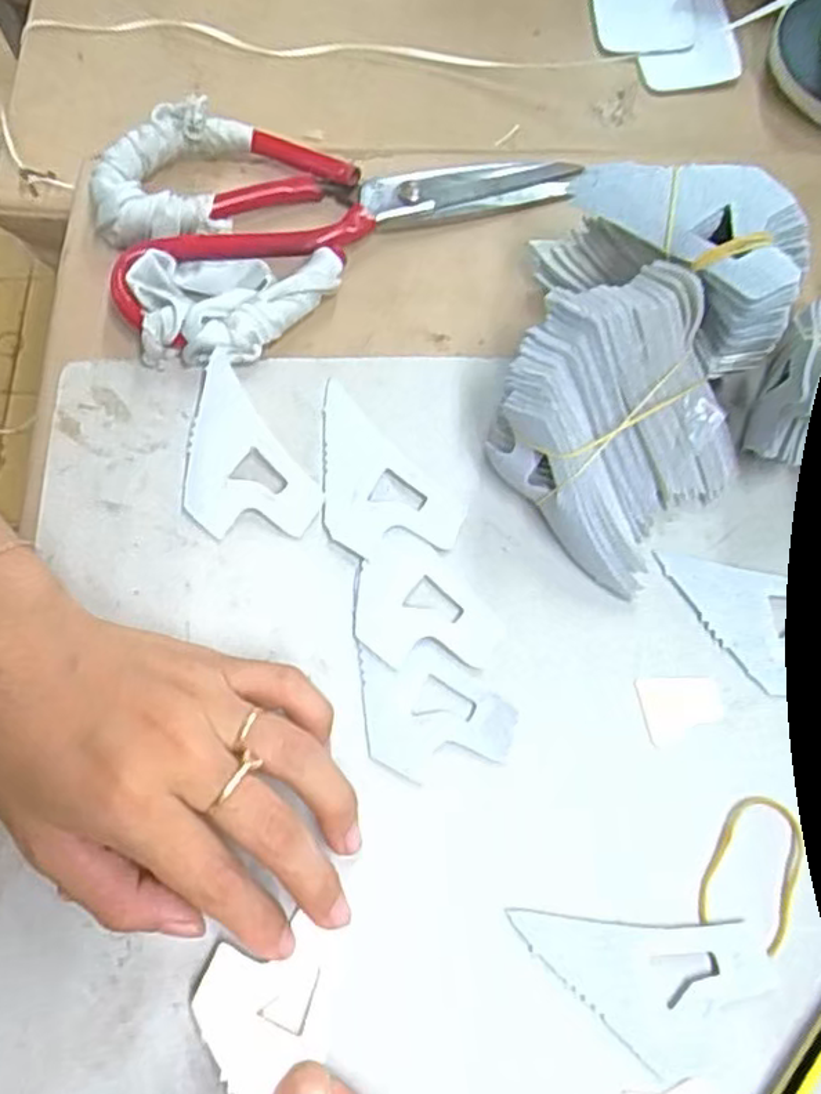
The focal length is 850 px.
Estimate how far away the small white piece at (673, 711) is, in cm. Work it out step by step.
Endpoints: (639, 707), (723, 707)
Actual size ~ 3.0 cm
Apparent size = 723 - 639 = 84 px
Depth = focal length * actual size / apparent size = 850 * 3.0 / 84 = 30.4 cm
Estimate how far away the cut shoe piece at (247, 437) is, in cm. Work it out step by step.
Endpoints: (204, 373), (312, 524)
Actual size ~ 7.4 cm
Apparent size = sqrt((312 - 204)**2 + (524 - 373)**2) = 186 px
Depth = focal length * actual size / apparent size = 850 * 7.4 / 186 = 33.8 cm
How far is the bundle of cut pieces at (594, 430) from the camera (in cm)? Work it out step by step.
Endpoints: (628, 280), (628, 599)
Actual size ~ 11.9 cm
Apparent size = 599 - 280 = 319 px
Depth = focal length * actual size / apparent size = 850 * 11.9 / 319 = 31.7 cm
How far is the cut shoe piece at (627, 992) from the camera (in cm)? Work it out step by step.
Endpoints: (536, 958), (771, 958)
Actual size ~ 7.7 cm
Apparent size = 771 - 536 = 235 px
Depth = focal length * actual size / apparent size = 850 * 7.7 / 235 = 27.9 cm
